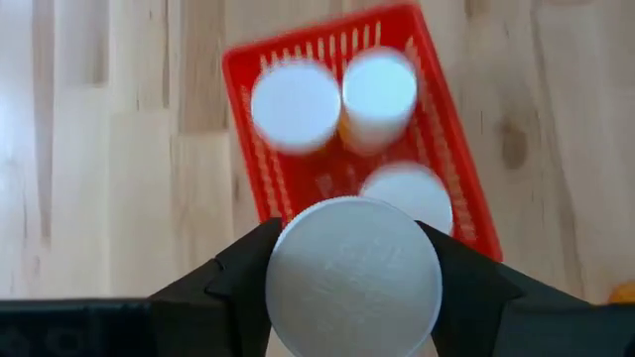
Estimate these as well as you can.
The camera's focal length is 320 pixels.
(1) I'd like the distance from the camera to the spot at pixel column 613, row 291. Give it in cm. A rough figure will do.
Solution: 21 cm
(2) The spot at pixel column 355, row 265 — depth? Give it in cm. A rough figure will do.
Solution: 8 cm
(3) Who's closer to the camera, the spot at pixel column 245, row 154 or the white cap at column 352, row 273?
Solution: the white cap at column 352, row 273
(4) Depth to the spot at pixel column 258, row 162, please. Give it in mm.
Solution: 175 mm
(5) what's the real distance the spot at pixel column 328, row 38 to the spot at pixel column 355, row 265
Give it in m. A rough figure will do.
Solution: 0.15 m
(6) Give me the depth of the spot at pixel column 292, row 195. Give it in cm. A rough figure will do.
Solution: 22 cm
